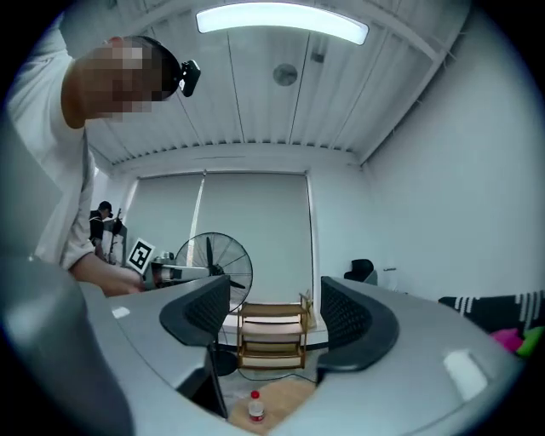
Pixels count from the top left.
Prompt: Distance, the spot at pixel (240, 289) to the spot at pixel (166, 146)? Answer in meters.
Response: Around 2.616 meters.

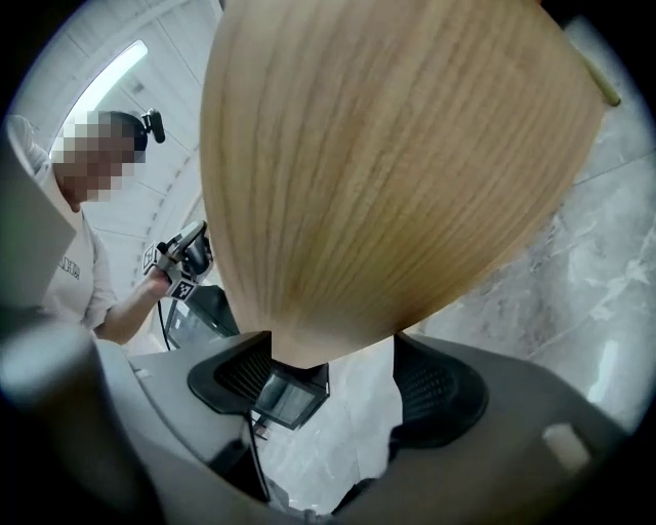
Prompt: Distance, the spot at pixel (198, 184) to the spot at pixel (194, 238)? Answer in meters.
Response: Around 2.368 meters.

